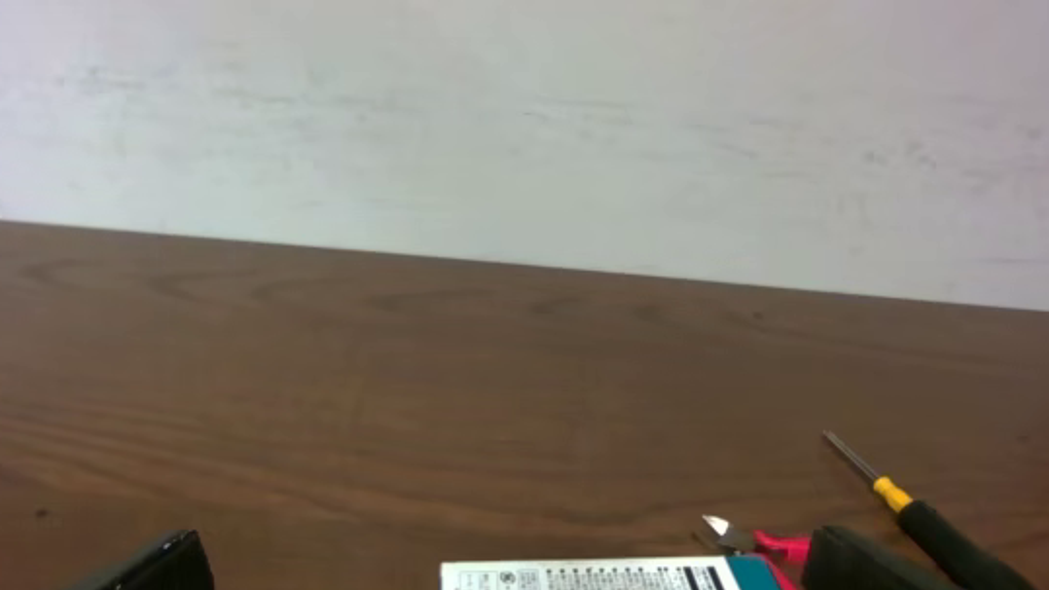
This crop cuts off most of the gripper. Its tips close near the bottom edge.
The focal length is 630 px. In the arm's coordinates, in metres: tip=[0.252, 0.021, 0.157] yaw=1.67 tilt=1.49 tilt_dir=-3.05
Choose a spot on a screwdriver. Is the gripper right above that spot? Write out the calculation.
Screwdriver: at (939, 526)
Spot straight below the gripper: below the picture
Error right in the picture ≈ 0.236 m
Error up in the picture ≈ 0.176 m
Picture right, in the arm's axes = (cos(yaw), sin(yaw)) = (cos(1.67), sin(1.67)) = (-0.099, 0.995)
Picture up, in the arm's axes = (-sin(yaw), cos(yaw)) = (-0.995, -0.099)
Move = error right * picture right + error up * picture up = 0.236 * (-0.099, 0.995) + 0.176 * (-0.995, -0.099) = (-0.198, 0.217) m
New position = tip + move = (0.252, 0.021) + (-0.198, 0.217) = (0.054, 0.238) m
Distance to move = sqrt((-0.198)^2 + 0.217^2) = 0.294 m
Lined up (within 0.02 m)? 0.294 >= 0.02, so no
